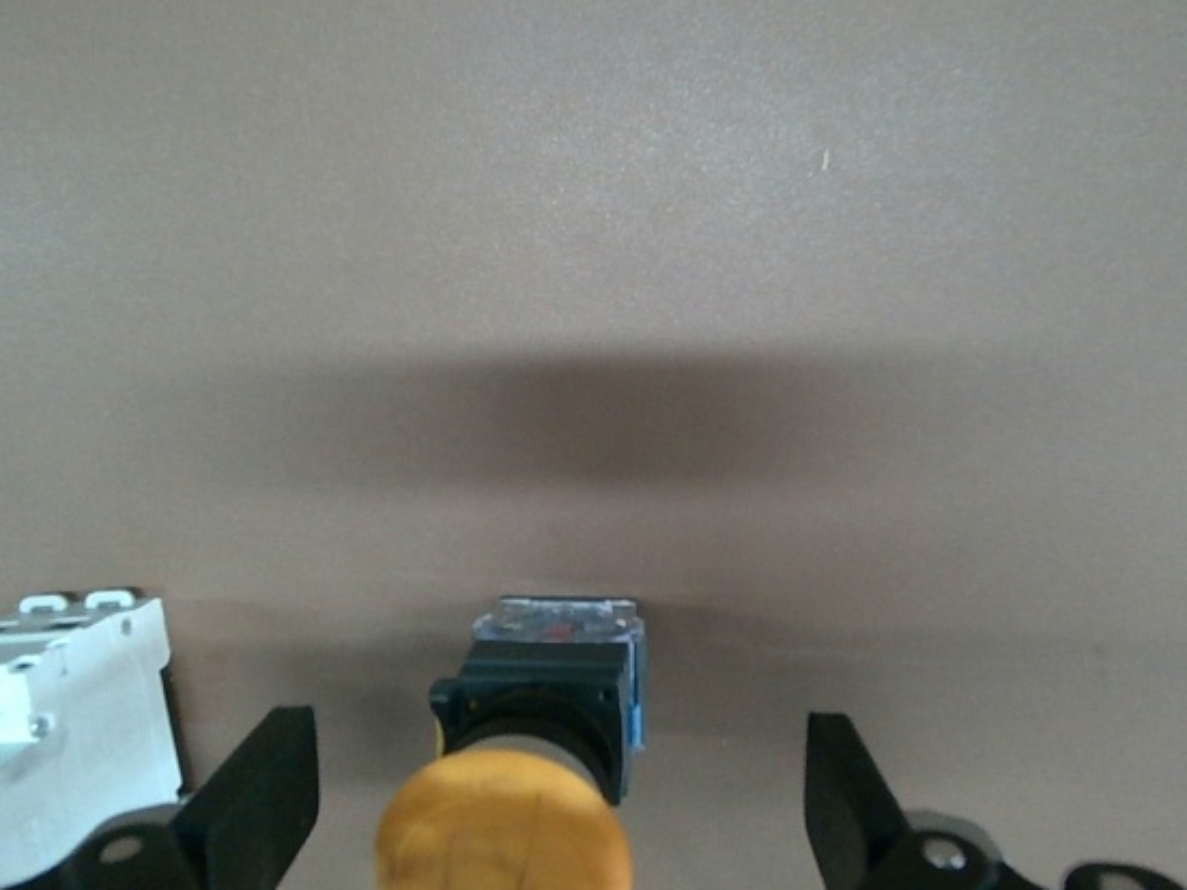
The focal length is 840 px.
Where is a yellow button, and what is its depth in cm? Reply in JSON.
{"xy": [502, 848], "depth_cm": 11.9}
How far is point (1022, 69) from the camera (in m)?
0.168
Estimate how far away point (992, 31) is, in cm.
16.8
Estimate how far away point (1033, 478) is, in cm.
18.2
